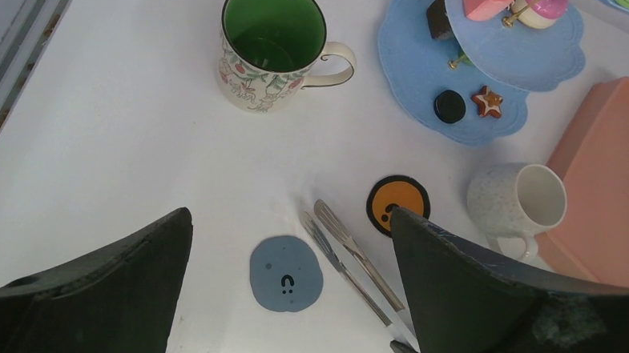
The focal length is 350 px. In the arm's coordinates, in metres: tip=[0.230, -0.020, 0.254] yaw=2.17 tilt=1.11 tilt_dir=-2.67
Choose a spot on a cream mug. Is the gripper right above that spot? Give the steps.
Cream mug: at (504, 199)
Going straight down, the gripper lands at: (237, 237)
Error right in the picture ≈ 0.302 m
Error up in the picture ≈ 0.041 m
Picture right, in the arm's axes = (cos(yaw), sin(yaw)) = (cos(2.17), sin(2.17)) = (-0.564, 0.826)
Picture up, in the arm's axes = (-sin(yaw), cos(yaw)) = (-0.826, -0.564)
Move = error right * picture right + error up * picture up = 0.302 * (-0.564, 0.826) + 0.041 * (-0.826, -0.564) = (-0.204, 0.226) m
Target = tip + move = (0.230, -0.020) + (-0.204, 0.226) = (0.026, 0.206) m
Length of the move = sqrt((-0.204)^2 + 0.226^2) = 0.304 m
Lined up (within 0.02 m)? 0.304 >= 0.02, so no
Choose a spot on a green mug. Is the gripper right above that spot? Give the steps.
Green mug: at (272, 34)
Going straight down, the gripper lands at: (237, 237)
Error right in the picture ≈ 0.031 m
Error up in the picture ≈ 0.235 m
Picture right, in the arm's axes = (cos(yaw), sin(yaw)) = (cos(2.17), sin(2.17)) = (-0.564, 0.826)
Picture up, in the arm's axes = (-sin(yaw), cos(yaw)) = (-0.826, -0.564)
Move = error right * picture right + error up * picture up = 0.031 * (-0.564, 0.826) + 0.235 * (-0.826, -0.564) = (-0.212, -0.107) m
Target = tip + move = (0.230, -0.020) + (-0.212, -0.107) = (0.018, -0.127) m
Length of the move = sqrt((-0.212)^2 + (-0.107)^2) = 0.237 m
Lined up (within 0.02 m)? 0.237 >= 0.02, so no
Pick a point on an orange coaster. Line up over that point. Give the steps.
Orange coaster: at (398, 191)
Going straight down, the gripper lands at: (237, 237)
Error right in the picture ≈ 0.206 m
Error up in the picture ≈ 0.059 m
Picture right, in the arm's axes = (cos(yaw), sin(yaw)) = (cos(2.17), sin(2.17)) = (-0.564, 0.826)
Picture up, in the arm's axes = (-sin(yaw), cos(yaw)) = (-0.826, -0.564)
Move = error right * picture right + error up * picture up = 0.206 * (-0.564, 0.826) + 0.059 * (-0.826, -0.564) = (-0.165, 0.137) m
Target = tip + move = (0.230, -0.020) + (-0.165, 0.137) = (0.065, 0.117) m
Length of the move = sqrt((-0.165)^2 + 0.137^2) = 0.214 m
Lined up before moving (within 0.02 m)? 0.214 >= 0.02, so no
